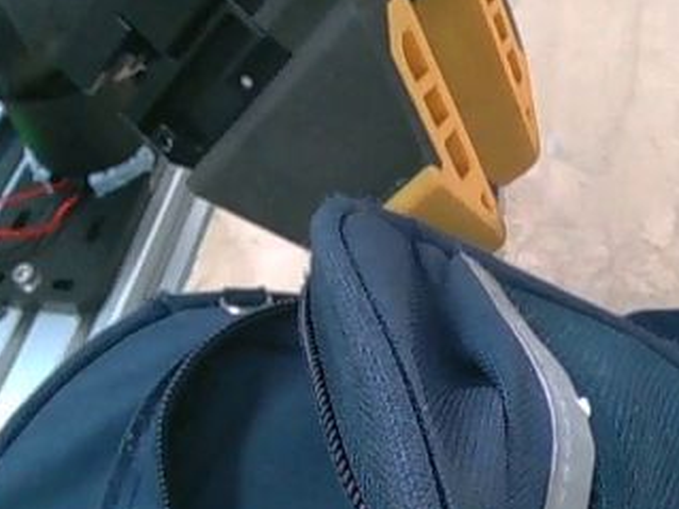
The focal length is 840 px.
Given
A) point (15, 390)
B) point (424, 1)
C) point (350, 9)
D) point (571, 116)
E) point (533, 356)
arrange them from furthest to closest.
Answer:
point (571, 116), point (15, 390), point (424, 1), point (350, 9), point (533, 356)

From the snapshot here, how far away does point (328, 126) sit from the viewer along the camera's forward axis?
175 millimetres

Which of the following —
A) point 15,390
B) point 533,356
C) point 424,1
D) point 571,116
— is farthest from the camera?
point 571,116

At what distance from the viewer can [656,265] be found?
39.0 centimetres

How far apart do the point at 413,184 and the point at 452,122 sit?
0.020m

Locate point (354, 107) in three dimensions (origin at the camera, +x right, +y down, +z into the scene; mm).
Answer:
(3, -29, 171)

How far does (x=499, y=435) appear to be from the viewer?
10.5cm

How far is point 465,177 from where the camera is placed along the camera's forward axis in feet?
0.604

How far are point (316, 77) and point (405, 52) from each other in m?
0.021

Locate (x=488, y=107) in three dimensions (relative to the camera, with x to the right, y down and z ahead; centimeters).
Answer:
(4.3, -4.2, 24.3)

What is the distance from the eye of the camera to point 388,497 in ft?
0.246

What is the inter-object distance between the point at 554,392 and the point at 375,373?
3.9 centimetres

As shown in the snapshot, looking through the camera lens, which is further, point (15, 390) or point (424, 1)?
point (15, 390)

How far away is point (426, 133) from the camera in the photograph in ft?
0.563

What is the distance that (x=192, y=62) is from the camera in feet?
0.601

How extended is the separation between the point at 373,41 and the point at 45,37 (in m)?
0.244

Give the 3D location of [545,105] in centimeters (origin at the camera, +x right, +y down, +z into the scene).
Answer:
(11.6, -8.4, 46.9)

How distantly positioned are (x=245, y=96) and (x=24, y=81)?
0.232m

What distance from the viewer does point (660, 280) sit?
1.259 feet

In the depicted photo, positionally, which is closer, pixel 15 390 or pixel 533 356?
pixel 533 356

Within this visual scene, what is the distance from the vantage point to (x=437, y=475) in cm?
7.6

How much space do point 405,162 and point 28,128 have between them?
304mm

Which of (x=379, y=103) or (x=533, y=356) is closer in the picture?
(x=533, y=356)
